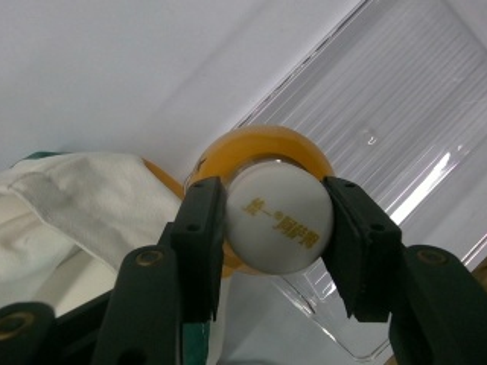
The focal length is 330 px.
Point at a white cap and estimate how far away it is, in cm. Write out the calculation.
Position in the image: (279, 204)
Endpoints: (279, 163), (279, 272)
Size in pixels = 272 - 163 = 109 px
Physical size ~ 3.0 cm
Distance from the camera = focal length * physical size / size in pixels = 330 * 3.0 / 109 = 9.1 cm
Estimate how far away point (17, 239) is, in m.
0.171
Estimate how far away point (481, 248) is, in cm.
28.3
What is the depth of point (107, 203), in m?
0.163
